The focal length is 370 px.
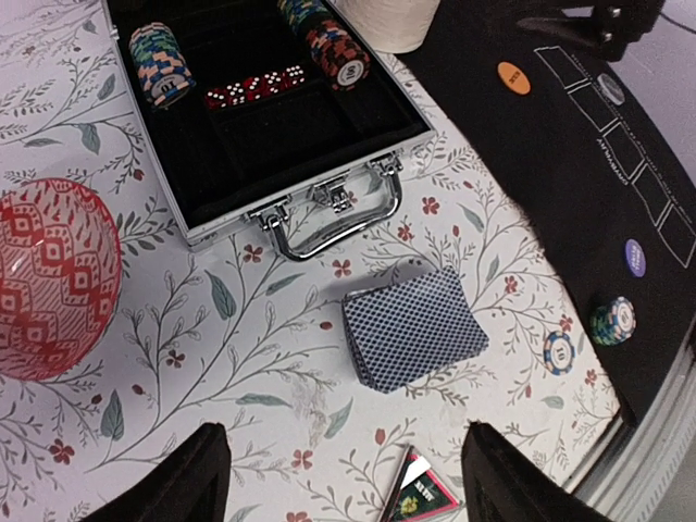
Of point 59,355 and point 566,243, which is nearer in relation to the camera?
point 59,355

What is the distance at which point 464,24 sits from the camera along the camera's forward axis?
0.40m

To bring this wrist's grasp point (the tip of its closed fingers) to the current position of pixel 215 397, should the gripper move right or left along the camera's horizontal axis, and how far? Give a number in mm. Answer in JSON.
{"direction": "left", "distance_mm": 81}

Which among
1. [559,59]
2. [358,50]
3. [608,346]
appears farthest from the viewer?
[559,59]

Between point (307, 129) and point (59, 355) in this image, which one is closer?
point (59, 355)

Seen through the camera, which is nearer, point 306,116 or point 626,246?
point 306,116

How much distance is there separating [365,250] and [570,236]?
0.22 metres

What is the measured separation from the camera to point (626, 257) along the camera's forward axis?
13.53 inches

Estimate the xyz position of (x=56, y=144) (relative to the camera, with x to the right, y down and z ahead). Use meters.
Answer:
(-0.234, -0.091, 0.228)

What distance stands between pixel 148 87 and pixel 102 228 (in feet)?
0.37

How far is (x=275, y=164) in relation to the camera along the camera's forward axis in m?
0.26

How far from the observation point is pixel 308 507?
7.98 inches

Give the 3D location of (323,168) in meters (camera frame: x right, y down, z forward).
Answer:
(-0.014, -0.058, 0.241)

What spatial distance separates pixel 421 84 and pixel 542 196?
0.535 feet

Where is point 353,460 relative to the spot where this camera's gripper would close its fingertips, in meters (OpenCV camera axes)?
(0.006, 0.083, 0.126)

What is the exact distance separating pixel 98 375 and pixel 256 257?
0.14 metres

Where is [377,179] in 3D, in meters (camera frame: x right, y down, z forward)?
(0.026, -0.060, 0.288)

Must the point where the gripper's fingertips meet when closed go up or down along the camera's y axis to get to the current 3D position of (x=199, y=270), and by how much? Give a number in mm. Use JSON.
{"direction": "up", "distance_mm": 43}

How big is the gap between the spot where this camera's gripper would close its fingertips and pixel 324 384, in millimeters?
142

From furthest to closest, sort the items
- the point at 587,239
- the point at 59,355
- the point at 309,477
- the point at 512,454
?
1. the point at 587,239
2. the point at 309,477
3. the point at 59,355
4. the point at 512,454

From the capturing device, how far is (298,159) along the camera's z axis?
0.881 feet

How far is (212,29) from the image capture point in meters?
0.27

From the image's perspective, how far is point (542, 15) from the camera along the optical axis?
5.43 inches

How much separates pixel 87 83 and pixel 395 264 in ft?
1.02

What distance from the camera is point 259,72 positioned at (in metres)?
0.29

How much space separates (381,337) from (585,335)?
22.2cm

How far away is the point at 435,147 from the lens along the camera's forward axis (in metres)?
0.31
